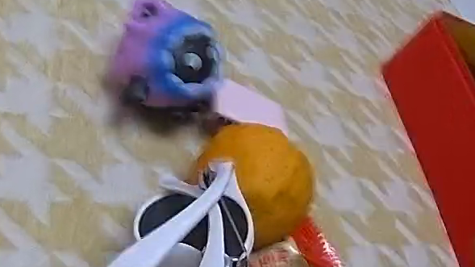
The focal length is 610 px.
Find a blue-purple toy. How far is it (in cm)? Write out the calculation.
Pixel: (164, 65)
Opposite edges: (120, 41), (220, 79)
Apparent size = √((220 − 120)² + (79 − 41)²) = 107 px
Real size ≈ 4.9 cm
Distance = focal length × real size / apparent size = 610 × 4.9 / 107 = 27.9 cm
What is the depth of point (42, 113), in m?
0.263
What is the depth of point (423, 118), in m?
0.376
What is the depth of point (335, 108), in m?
0.365
